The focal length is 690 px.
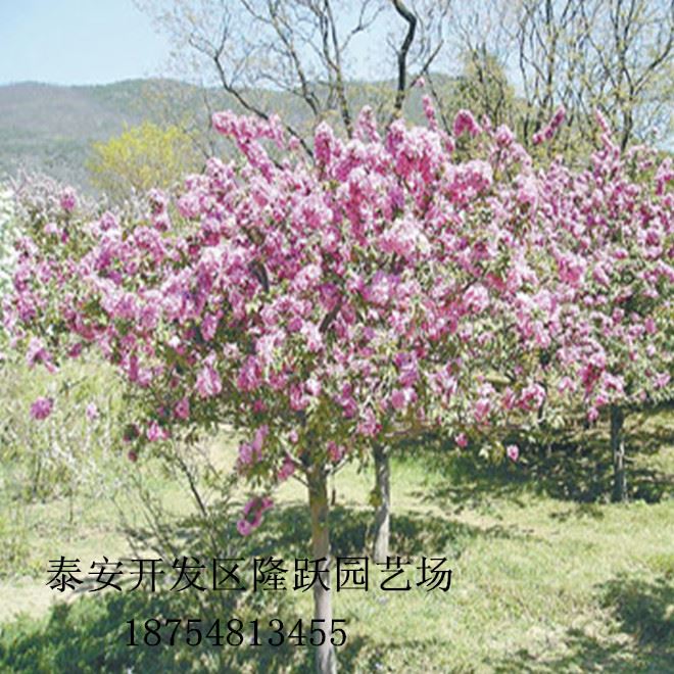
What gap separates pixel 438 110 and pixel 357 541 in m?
16.9

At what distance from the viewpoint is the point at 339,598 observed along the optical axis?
26.2 ft

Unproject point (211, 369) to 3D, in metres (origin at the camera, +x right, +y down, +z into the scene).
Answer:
(-0.79, 0.20, 4.33)

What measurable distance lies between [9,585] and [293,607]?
11.2 ft

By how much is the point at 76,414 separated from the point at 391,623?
267 inches

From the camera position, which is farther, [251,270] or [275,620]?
[275,620]

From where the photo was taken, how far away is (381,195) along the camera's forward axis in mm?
4293

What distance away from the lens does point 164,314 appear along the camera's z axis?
14.1 feet

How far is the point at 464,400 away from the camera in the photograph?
4938 millimetres

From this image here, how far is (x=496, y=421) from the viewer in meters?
5.35

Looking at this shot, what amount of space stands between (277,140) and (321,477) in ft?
8.47

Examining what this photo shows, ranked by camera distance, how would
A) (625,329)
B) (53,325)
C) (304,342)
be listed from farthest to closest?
(625,329) > (53,325) > (304,342)

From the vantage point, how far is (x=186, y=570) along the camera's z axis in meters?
8.20

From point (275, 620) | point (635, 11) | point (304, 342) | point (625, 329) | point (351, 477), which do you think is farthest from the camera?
point (635, 11)

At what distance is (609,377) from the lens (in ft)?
25.5

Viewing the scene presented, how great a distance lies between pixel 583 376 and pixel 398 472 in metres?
7.65

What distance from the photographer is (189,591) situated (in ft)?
25.2

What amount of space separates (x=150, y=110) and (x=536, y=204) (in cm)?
2913

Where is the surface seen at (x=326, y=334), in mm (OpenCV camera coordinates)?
(-71, -17, 4566)

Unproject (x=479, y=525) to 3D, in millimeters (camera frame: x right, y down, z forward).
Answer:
(2261, 2991, 10922)

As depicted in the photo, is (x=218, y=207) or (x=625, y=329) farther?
(x=625, y=329)

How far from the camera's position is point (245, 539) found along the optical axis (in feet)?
31.8

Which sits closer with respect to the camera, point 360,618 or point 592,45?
point 360,618
